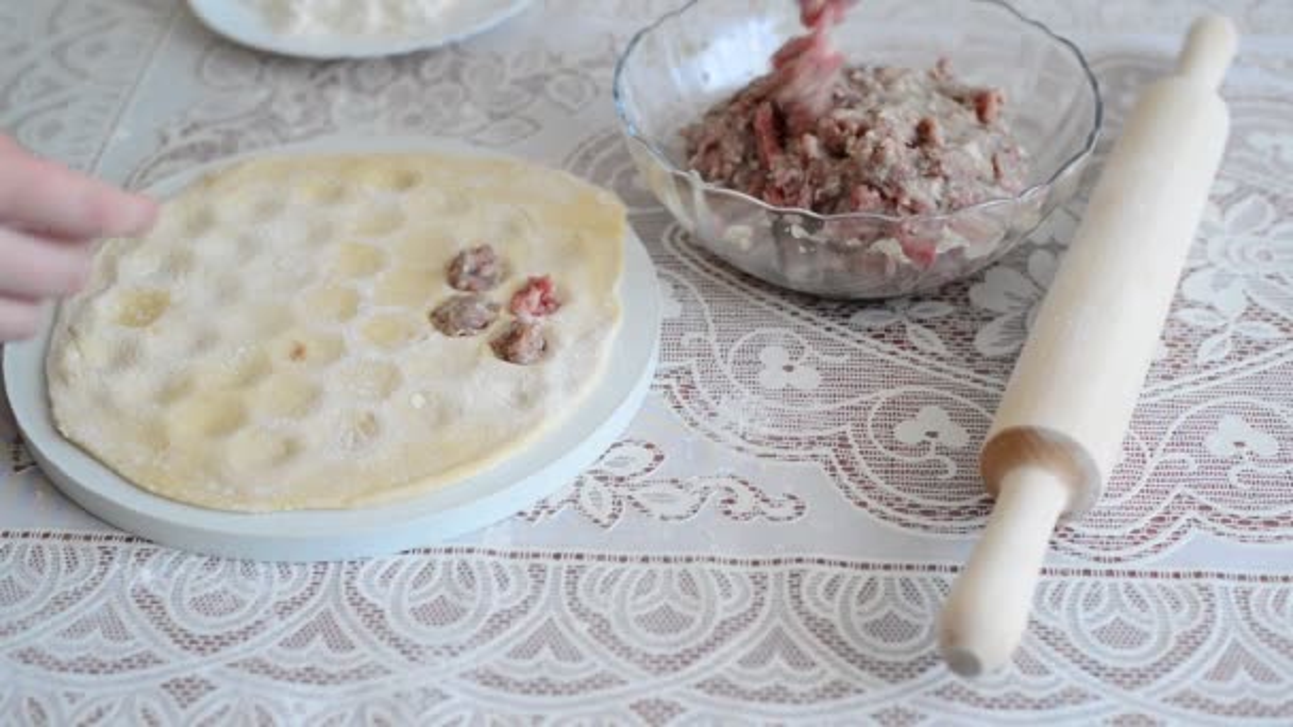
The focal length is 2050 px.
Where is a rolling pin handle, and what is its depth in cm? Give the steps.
Position in the image: (1002, 572)
Opposite edges: (960, 674), (1045, 470)
Size in pixels = sqrt((1045 - 960)**2 + (674 - 470)**2) = 221 px
True size ~ 7.9 cm
Distance from the camera = focal length * true size / size in pixels = 2050 * 7.9 / 221 = 73.3 cm
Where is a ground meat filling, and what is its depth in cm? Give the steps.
Position in the image: (862, 143)
Opposite edges: (683, 134), (1023, 151)
Size in pixels = sqrt((1023 - 683)**2 + (151 - 134)**2) = 340 px
True size ~ 14.9 cm
Distance from the camera = focal length * true size / size in pixels = 2050 * 14.9 / 340 = 89.8 cm
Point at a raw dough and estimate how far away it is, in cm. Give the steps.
Position in the image: (332, 330)
Opposite edges: (52, 394), (622, 262)
Size in pixels = sqrt((622 - 52)**2 + (394 - 262)**2) = 585 px
True size ~ 24.8 cm
Distance from the camera = focal length * true size / size in pixels = 2050 * 24.8 / 585 = 86.9 cm
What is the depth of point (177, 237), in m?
0.926
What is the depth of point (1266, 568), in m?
0.797
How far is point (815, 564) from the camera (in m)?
0.801
